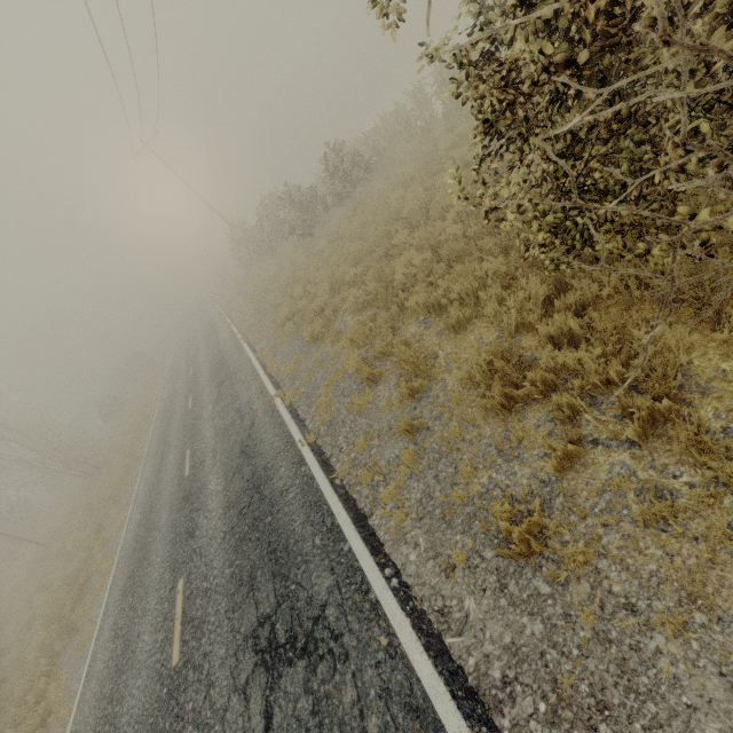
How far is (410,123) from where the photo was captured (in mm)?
16484

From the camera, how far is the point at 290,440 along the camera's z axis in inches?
311

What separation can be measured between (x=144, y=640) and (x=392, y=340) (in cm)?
748

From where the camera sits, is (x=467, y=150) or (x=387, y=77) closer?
(x=467, y=150)

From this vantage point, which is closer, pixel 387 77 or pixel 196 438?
pixel 196 438

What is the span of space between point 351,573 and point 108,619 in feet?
27.7

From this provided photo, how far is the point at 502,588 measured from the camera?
3.45 m

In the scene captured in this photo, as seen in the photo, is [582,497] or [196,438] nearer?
[582,497]

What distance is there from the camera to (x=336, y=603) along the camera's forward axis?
14.6ft

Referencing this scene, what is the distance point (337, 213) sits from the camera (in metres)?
18.4

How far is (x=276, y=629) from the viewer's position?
4.82 metres

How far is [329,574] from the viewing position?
15.8 feet

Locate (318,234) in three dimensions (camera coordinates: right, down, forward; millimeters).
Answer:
(-2472, -6880, 19062)

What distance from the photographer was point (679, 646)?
248cm

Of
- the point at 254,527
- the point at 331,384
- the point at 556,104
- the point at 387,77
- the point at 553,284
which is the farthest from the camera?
the point at 387,77

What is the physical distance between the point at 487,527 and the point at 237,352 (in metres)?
14.8

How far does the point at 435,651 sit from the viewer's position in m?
3.43

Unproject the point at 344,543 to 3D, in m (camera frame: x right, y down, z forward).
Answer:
(-0.30, 2.40, 4.98)

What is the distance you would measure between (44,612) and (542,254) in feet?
65.7

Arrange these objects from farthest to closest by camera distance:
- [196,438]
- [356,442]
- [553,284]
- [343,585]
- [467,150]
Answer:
[196,438], [467,150], [356,442], [553,284], [343,585]
